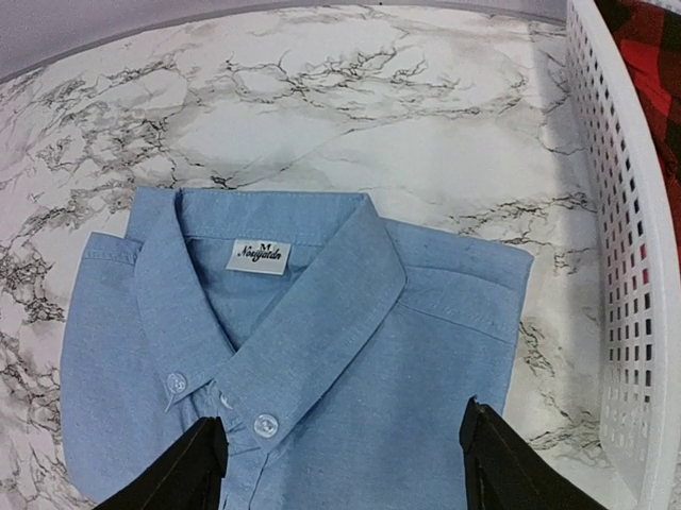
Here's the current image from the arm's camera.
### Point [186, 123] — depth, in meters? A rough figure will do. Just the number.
0.27

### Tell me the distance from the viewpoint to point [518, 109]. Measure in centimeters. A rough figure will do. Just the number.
23

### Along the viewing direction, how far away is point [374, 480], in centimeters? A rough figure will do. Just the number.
16

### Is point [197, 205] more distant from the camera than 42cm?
No

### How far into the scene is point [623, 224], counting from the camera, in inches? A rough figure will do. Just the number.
5

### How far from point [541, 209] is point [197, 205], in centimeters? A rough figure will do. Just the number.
21

